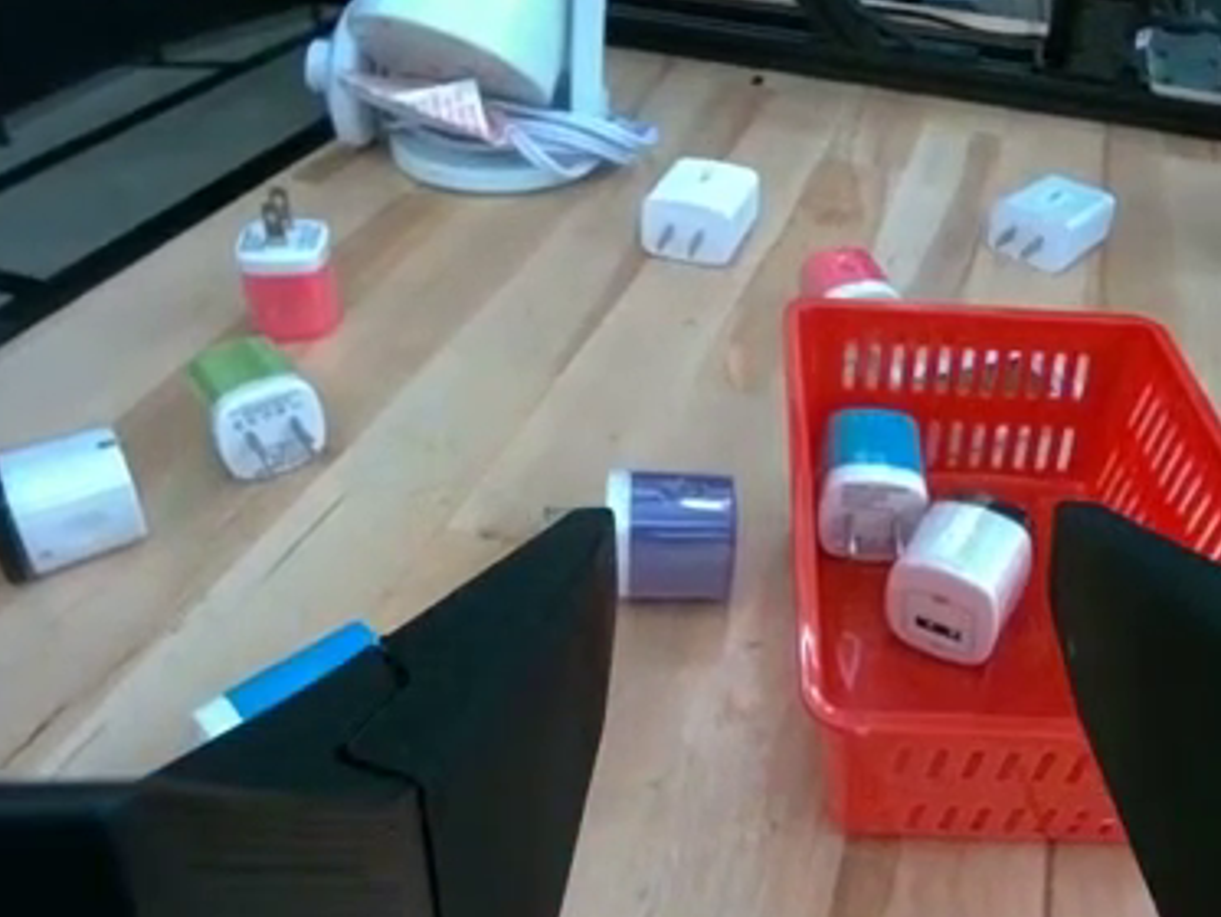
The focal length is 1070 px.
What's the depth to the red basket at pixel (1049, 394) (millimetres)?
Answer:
The red basket at pixel (1049, 394) sits about 327 mm away.
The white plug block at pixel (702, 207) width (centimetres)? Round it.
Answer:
Just about 4 cm.
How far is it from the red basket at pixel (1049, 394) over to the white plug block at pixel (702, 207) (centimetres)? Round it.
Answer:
The distance is about 17 cm.
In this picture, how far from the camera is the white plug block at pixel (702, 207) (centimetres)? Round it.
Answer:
44 cm.
